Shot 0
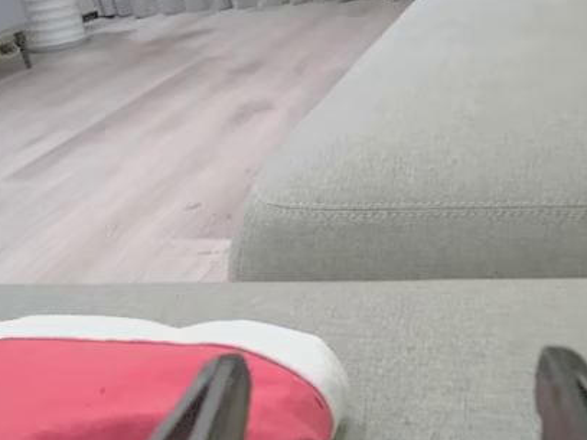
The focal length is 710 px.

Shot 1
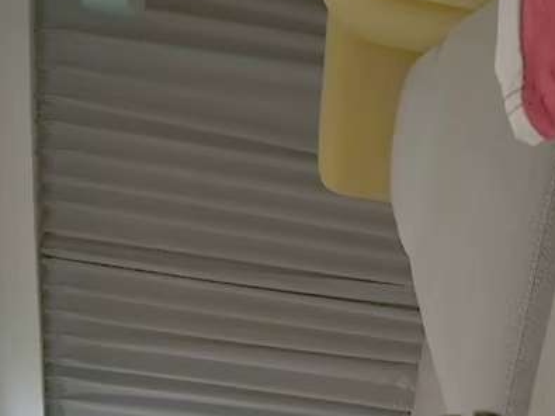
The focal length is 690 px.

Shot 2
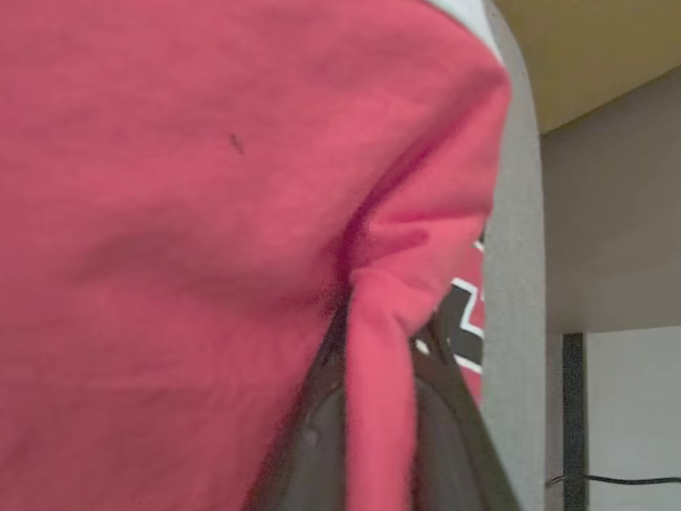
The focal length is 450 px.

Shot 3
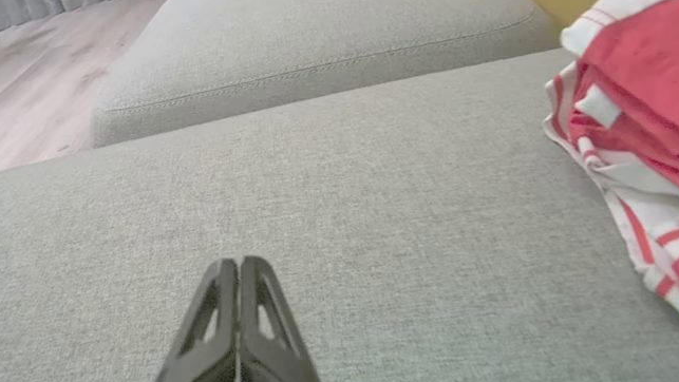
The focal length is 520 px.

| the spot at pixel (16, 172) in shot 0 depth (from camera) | 1.837 meters. |
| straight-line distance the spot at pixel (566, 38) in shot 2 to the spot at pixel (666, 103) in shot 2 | 0.136 meters. |
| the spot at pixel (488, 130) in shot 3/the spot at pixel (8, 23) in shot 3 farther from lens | The spot at pixel (8, 23) in shot 3. |
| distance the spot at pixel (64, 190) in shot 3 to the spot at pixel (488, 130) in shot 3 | 0.260 meters. |
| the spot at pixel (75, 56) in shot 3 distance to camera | 2.192 meters. |
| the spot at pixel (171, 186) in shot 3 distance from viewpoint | 0.296 meters. |
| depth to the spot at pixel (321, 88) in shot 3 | 0.593 meters. |
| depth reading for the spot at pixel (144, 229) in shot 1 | 3.866 meters. |
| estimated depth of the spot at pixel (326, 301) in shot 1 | 3.785 meters. |
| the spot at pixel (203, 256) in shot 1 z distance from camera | 3.844 meters. |
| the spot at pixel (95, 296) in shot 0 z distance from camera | 0.400 meters. |
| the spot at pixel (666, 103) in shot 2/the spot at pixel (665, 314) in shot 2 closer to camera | The spot at pixel (666, 103) in shot 2. |
